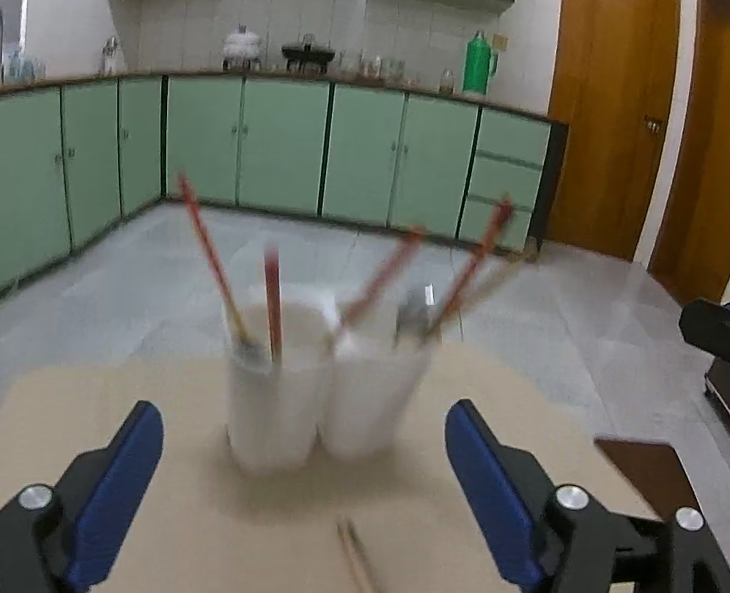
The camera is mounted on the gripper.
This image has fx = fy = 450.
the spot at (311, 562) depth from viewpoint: 25.6 cm
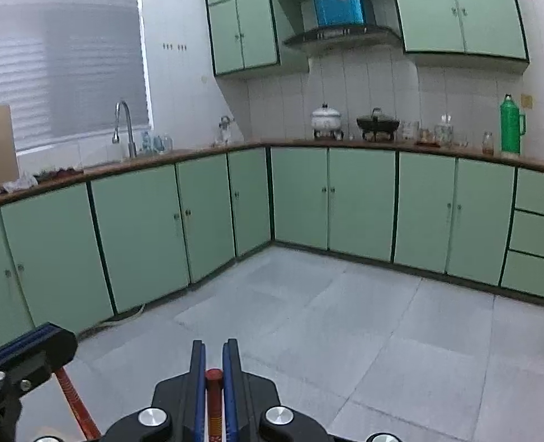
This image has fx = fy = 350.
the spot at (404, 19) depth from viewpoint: 169.0 cm
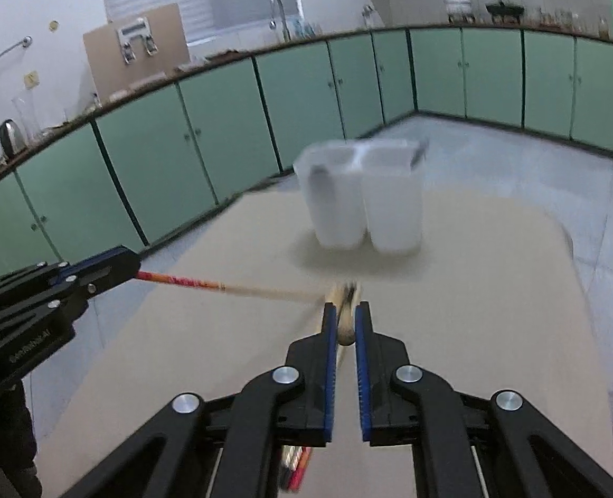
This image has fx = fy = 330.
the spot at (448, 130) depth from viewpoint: 203.4 cm
